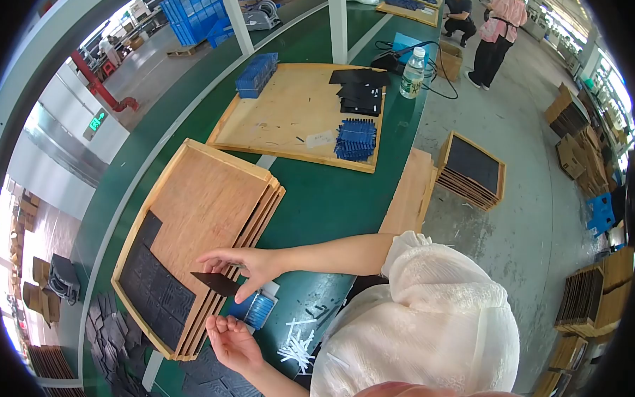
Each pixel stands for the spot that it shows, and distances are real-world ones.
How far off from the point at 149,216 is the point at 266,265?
37.3 centimetres

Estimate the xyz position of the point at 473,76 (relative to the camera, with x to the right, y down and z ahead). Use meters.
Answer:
(1.639, -1.269, 1.554)

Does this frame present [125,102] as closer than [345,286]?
No

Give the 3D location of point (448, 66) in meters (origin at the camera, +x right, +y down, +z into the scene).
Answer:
(1.177, -1.173, 1.400)

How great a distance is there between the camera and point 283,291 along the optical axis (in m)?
0.416

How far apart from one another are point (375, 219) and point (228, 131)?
480 millimetres

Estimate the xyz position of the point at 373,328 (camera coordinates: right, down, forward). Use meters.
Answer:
(0.087, 0.197, 0.280)

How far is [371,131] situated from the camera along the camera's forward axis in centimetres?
50.9

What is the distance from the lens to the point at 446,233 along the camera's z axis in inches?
44.00

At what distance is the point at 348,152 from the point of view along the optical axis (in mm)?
499

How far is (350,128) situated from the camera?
1.707ft

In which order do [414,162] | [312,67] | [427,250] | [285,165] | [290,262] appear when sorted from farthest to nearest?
[414,162] > [312,67] > [285,165] > [290,262] > [427,250]

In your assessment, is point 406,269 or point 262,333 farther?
point 262,333

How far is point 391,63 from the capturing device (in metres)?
0.634

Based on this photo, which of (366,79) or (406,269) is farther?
(366,79)

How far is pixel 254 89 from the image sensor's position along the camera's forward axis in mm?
597

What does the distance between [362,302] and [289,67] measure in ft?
2.546

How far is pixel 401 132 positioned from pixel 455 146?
0.840 m

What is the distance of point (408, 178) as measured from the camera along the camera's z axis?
910mm

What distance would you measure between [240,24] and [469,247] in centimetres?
165.6

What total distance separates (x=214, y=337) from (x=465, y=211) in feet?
4.641

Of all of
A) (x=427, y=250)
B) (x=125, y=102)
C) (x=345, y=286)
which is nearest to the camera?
(x=427, y=250)

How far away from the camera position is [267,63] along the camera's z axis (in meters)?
0.618
